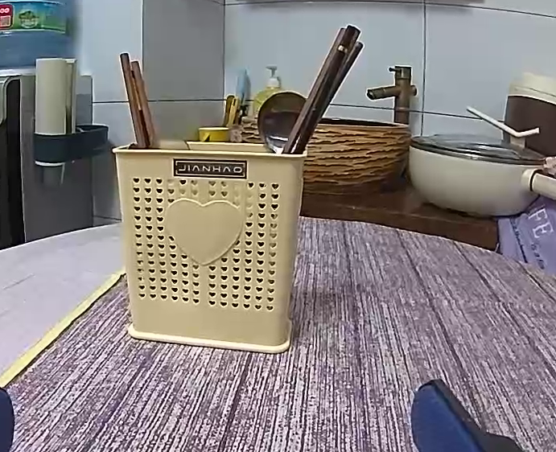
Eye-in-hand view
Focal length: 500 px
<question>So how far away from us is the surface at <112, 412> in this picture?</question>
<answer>28.7 centimeters.</answer>
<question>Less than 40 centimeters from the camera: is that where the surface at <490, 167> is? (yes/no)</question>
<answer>No.</answer>
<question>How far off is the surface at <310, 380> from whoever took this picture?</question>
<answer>34.3 centimeters.</answer>
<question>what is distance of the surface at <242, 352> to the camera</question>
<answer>37.6 centimeters.</answer>
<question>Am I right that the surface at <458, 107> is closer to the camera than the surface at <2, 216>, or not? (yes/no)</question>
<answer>No.</answer>
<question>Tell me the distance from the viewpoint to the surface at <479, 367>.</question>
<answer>36.5 centimeters.</answer>
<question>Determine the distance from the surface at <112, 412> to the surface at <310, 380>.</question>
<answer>14.1 centimeters.</answer>
